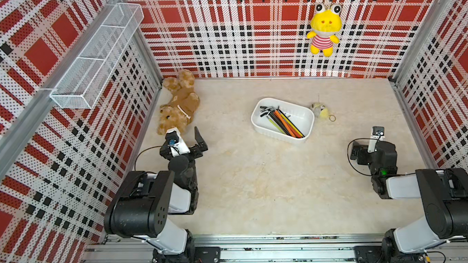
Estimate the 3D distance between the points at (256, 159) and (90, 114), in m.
0.57
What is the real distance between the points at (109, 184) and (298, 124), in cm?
74.0
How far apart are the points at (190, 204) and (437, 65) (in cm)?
102.7
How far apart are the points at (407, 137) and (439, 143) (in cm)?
11.2
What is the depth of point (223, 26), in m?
1.07
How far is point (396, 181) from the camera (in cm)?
65.3
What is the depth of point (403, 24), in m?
1.05
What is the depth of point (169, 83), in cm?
112.4
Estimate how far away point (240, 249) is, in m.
0.78
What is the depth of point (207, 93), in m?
1.20
